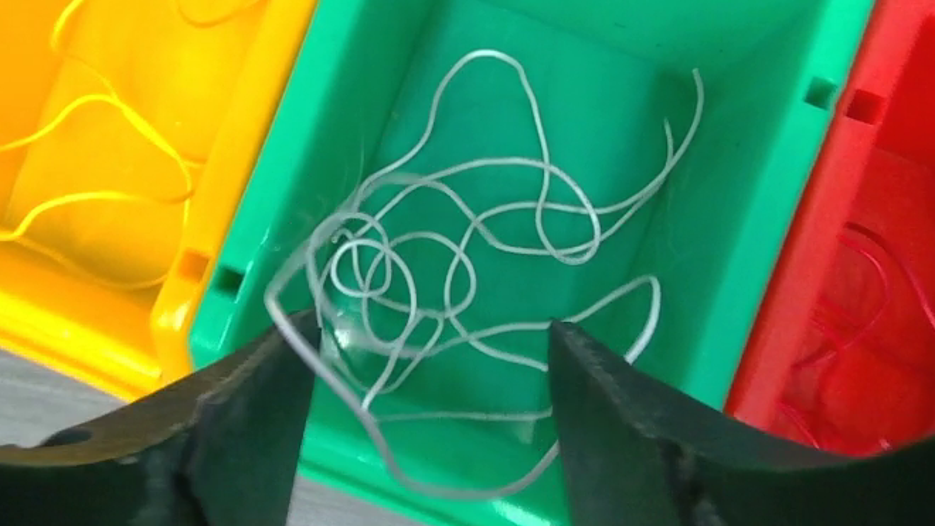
Does pushing the gripper 10 mm ahead make its fingertips overshoot the red bin seen at 891,353? no
Which way along the left-right axis of the frame is the orange bin seen at 48,148 from the hand? left
Judging by the image, which way, down or up, should the orange bin seen at 48,148 go to reach the red bin seen at 891,353? down
Does the green bin seen at 625,2 lie to the right of the gripper in the frame? yes
Without moving the gripper, would the red bin seen at 891,353 need to be moved left to get in line with it? yes
